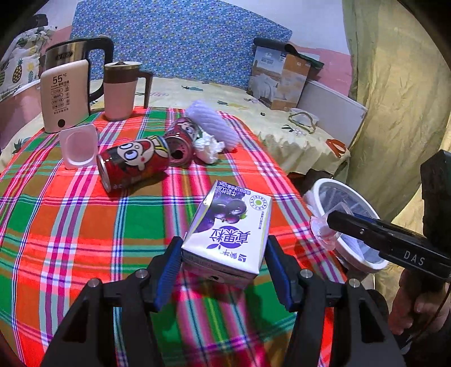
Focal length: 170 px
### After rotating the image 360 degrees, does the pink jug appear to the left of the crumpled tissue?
yes

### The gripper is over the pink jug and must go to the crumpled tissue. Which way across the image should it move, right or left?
right

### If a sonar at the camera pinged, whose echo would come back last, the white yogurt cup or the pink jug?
the pink jug

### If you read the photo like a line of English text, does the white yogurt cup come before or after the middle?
before

